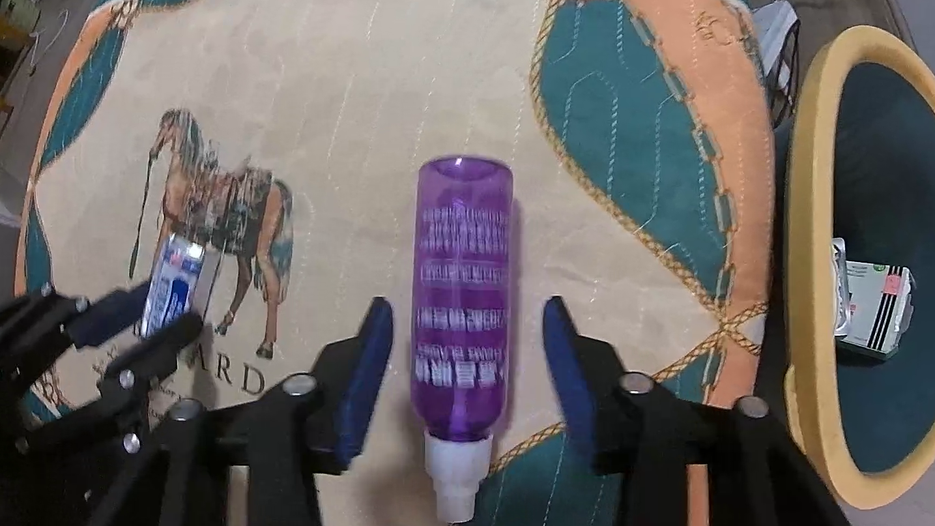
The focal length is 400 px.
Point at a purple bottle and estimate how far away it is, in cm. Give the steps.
Position in the image: (462, 300)
Edges: (410, 339), (510, 342)
Size in pixels = √((510 − 410)² + (342 − 339)²) = 100 px
Real size ≈ 3.1 cm
Distance from the camera = focal length × real size ÷ size in pixels = 400 × 3.1 ÷ 100 = 12.4 cm
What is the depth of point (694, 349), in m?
0.122
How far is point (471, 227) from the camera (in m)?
0.117
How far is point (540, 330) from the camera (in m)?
0.135
